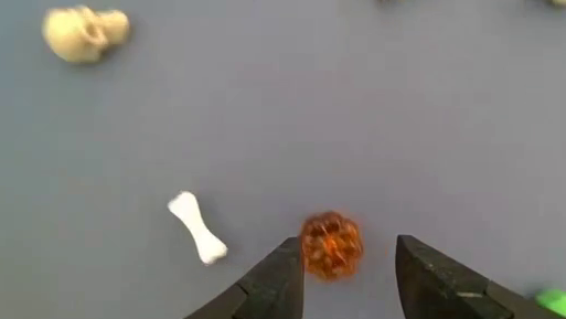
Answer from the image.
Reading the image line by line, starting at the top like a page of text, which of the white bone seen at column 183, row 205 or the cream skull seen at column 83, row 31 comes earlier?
The cream skull.
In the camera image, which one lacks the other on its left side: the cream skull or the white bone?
The cream skull.
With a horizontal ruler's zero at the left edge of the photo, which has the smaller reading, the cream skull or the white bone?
The cream skull.
